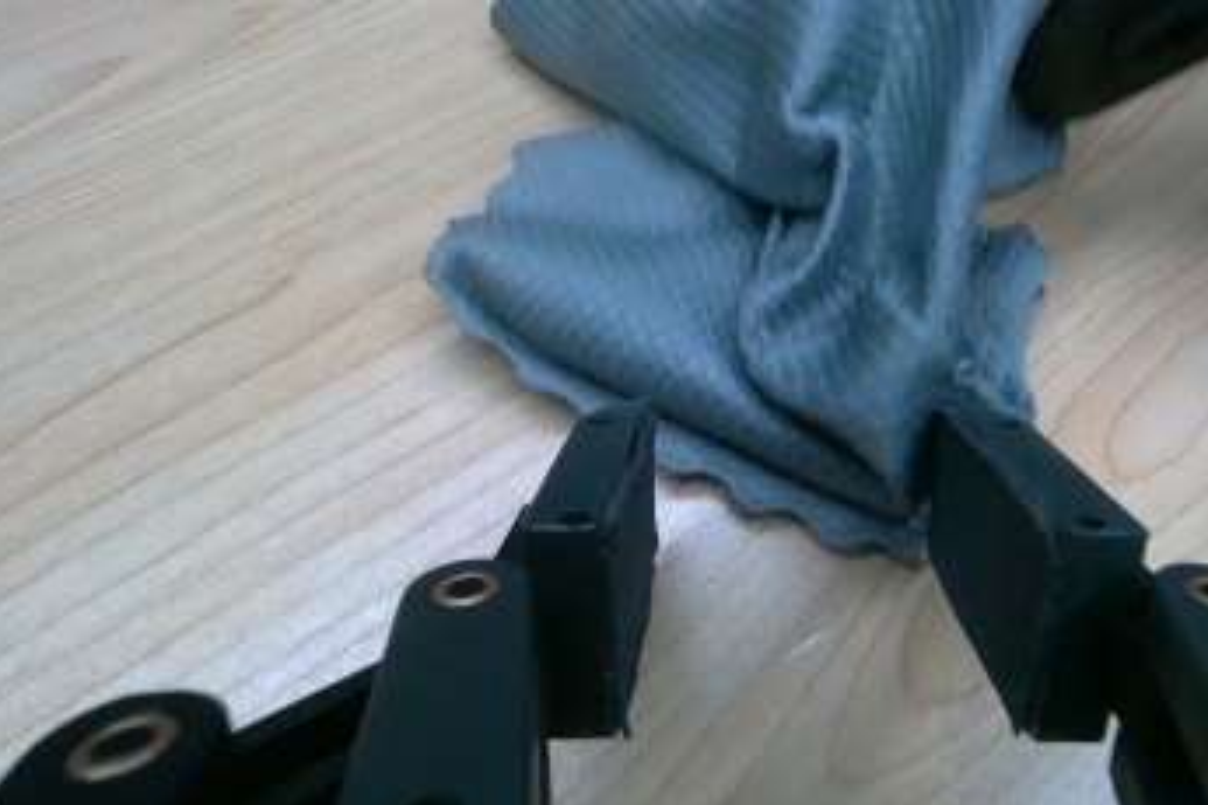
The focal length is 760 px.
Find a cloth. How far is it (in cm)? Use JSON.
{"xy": [730, 260], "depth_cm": 12.4}
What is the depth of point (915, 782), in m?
0.097
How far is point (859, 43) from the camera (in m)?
0.107
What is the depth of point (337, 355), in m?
0.134
